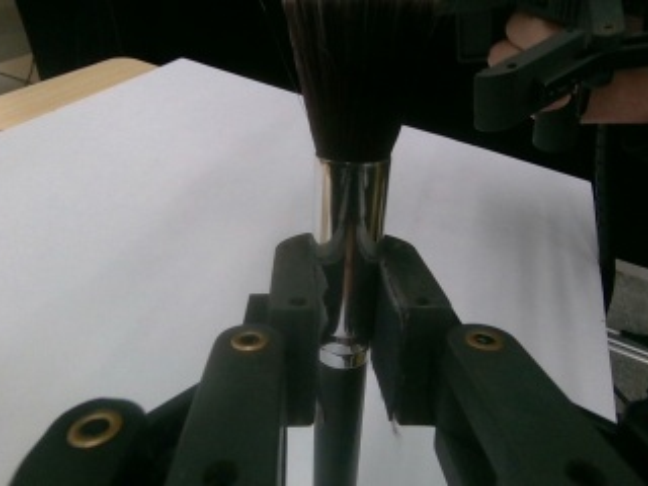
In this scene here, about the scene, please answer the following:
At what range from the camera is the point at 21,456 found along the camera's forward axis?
179 mm

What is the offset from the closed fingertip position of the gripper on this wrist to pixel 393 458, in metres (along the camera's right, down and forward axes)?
(0.030, 0.094, 0.095)

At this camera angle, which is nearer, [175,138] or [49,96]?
[175,138]

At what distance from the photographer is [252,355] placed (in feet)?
0.222

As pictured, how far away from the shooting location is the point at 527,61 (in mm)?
153

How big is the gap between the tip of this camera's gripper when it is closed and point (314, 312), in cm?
3.9

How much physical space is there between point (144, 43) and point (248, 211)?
1.141m

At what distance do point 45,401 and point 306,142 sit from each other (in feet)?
1.035

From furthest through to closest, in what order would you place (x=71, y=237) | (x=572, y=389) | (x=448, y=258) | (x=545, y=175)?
(x=545, y=175) > (x=448, y=258) > (x=71, y=237) > (x=572, y=389)

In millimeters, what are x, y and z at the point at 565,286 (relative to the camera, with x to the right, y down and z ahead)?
(176, 32, 329)

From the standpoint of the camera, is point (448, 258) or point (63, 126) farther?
point (63, 126)

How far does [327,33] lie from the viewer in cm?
6.4

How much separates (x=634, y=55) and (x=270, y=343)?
0.174 meters

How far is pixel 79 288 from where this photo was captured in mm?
252

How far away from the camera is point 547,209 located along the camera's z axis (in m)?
0.411

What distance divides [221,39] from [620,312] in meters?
1.322

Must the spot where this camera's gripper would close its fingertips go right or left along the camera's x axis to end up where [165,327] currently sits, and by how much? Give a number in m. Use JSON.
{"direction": "left", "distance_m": 0.093}

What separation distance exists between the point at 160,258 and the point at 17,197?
0.125 m

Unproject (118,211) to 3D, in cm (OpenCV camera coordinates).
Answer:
(-14.9, -2.3, 31.0)

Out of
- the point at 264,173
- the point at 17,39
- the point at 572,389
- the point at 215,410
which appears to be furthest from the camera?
the point at 17,39

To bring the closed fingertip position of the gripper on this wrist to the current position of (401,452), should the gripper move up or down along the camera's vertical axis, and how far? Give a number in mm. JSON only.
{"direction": "down", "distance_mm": 93}

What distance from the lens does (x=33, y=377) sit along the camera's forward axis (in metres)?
0.206

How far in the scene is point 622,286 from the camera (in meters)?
1.379

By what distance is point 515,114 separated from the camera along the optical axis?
160mm

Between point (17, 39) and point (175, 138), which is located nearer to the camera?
point (175, 138)

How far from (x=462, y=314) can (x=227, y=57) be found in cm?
103.5

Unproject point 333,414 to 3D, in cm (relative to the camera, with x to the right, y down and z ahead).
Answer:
(0.2, 3.9, 10.0)
